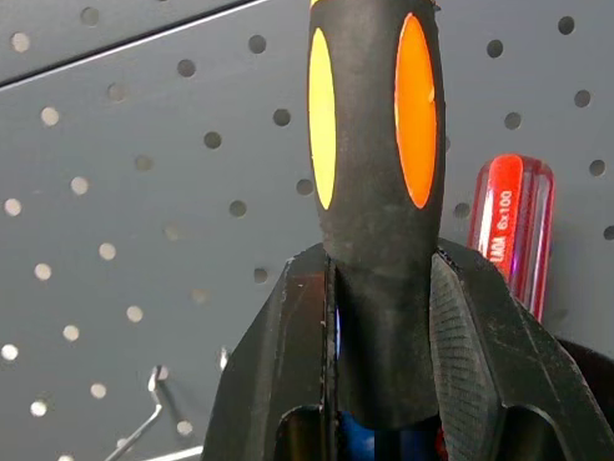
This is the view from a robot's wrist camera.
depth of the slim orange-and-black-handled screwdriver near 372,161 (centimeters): 8.3
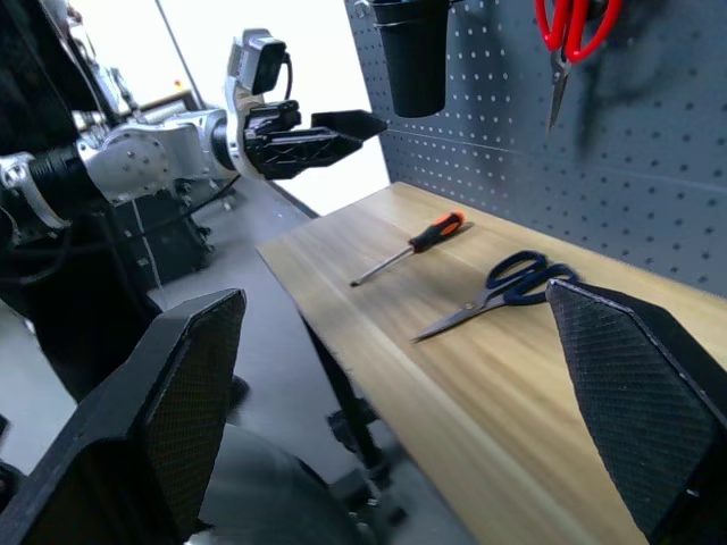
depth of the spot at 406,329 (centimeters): 47.1
